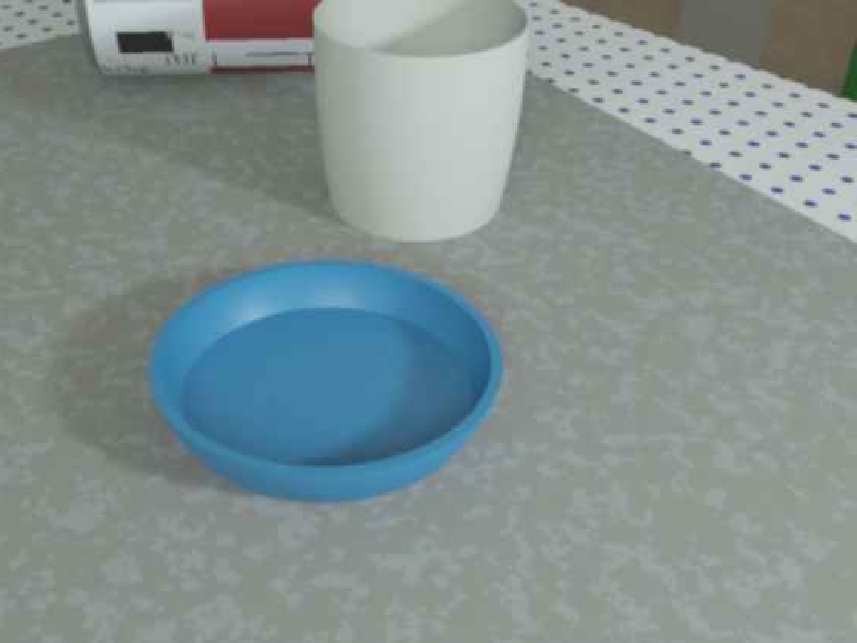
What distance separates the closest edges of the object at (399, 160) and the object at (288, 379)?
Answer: 0.037 metres
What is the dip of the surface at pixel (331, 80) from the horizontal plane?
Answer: 89°
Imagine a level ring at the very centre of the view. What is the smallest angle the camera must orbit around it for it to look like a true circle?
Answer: 55°
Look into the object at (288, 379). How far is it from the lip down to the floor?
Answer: 0.012 metres
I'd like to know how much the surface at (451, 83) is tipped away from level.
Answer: 90°
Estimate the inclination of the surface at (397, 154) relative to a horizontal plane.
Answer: 87°
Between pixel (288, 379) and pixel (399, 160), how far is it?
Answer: 0.087 metres
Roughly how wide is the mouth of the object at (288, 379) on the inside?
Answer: 0.089 metres
